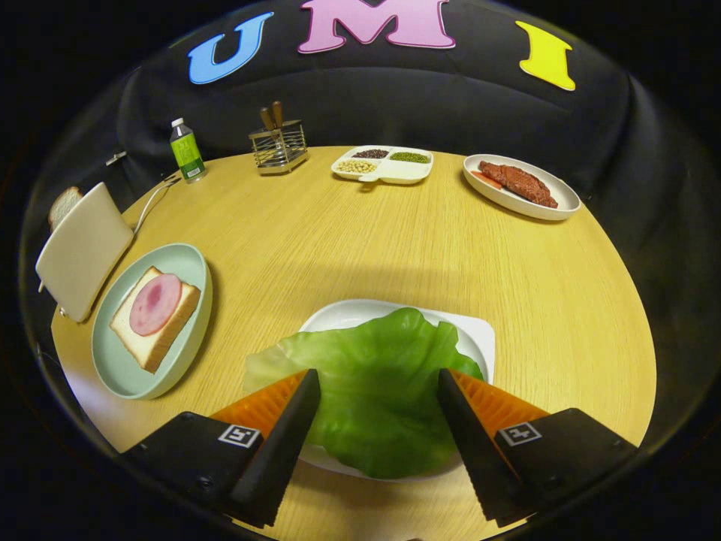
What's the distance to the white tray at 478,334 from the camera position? 15.9 centimeters
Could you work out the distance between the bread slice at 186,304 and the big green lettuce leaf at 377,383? 18.9 centimeters
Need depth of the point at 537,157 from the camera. 43.8 centimeters
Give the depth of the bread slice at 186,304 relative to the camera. 18.9 centimeters
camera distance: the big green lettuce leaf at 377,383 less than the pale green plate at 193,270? yes
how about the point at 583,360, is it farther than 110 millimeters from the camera yes
